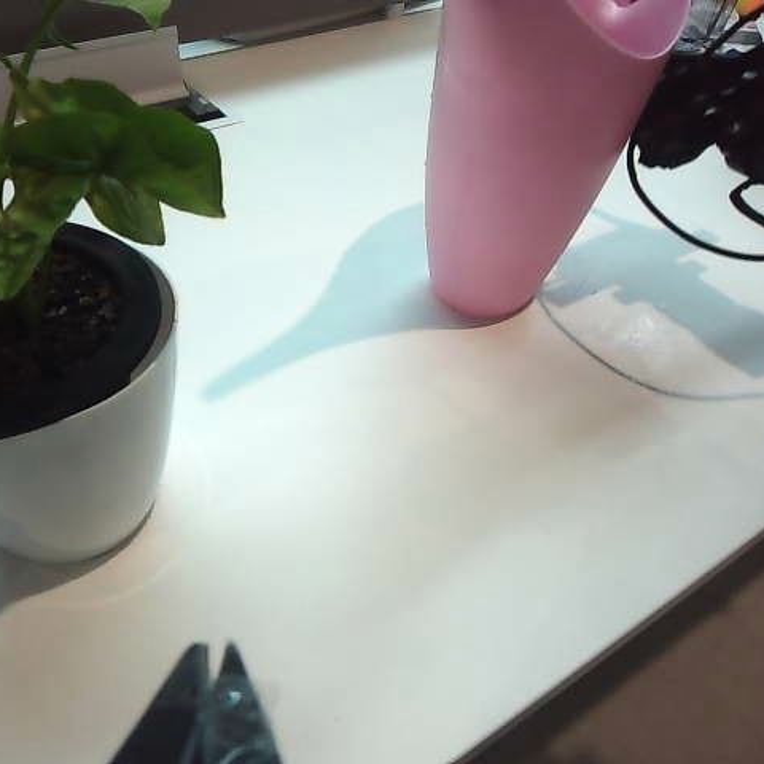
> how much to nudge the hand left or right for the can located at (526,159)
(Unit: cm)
right 13 centimeters
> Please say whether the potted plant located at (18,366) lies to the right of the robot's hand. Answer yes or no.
no
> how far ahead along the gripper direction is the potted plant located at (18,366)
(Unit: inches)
7 inches
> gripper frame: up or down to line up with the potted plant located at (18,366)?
down
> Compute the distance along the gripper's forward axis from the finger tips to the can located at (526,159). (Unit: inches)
13 inches
